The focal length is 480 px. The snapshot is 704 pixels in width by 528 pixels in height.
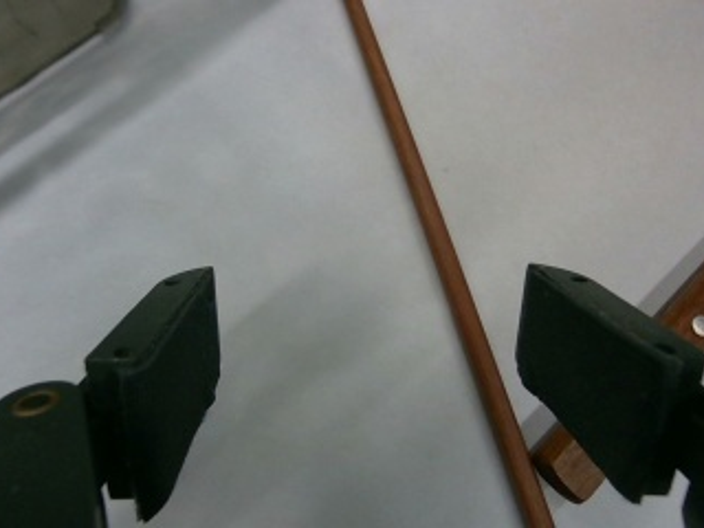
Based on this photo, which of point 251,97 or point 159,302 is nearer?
point 159,302

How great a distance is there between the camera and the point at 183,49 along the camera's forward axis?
13.7 centimetres

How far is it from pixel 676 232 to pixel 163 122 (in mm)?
160

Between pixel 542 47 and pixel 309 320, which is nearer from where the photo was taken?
pixel 309 320

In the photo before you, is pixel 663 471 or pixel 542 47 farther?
pixel 542 47

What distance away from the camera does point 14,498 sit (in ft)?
0.15

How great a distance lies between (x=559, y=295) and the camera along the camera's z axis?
0.281 ft

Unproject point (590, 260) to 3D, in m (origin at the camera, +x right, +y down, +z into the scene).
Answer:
(0.072, -0.001, 0.148)

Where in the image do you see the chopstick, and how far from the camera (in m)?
[438, 234], 0.140 m

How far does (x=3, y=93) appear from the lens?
0.407 ft

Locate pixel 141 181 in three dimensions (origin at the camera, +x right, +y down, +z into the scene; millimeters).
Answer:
(-59, -23, 130)

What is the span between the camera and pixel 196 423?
0.08 m

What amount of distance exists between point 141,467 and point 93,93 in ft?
0.36

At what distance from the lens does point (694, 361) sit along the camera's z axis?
6.5 centimetres

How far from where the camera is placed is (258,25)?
0.466 feet

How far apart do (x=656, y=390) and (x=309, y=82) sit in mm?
117

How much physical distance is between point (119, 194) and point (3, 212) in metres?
0.03

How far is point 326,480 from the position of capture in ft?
0.41
